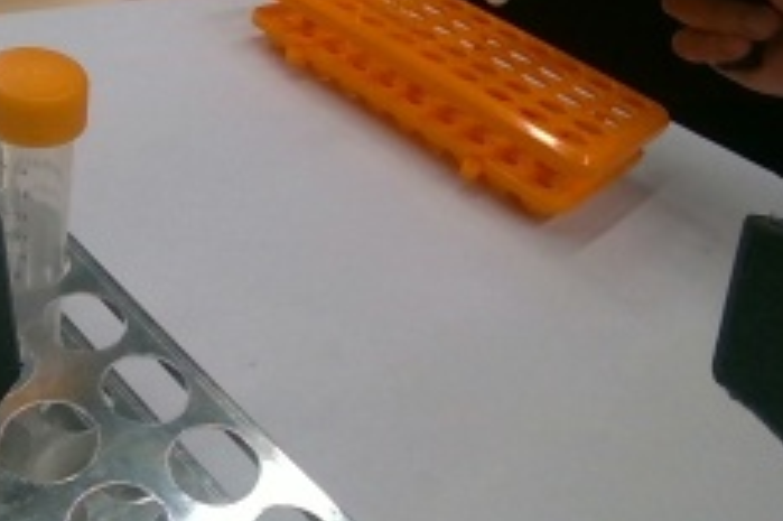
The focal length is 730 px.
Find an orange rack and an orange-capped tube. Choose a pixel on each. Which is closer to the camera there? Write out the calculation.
Orange rack: at (539, 126), depth ≈ 37.4 cm
Orange-capped tube: at (35, 85), depth ≈ 14.1 cm
Compare the depths: 14.1 < 37.4
Closer: orange-capped tube
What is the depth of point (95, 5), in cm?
47.5
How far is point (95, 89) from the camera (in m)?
0.394
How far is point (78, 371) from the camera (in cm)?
15.8
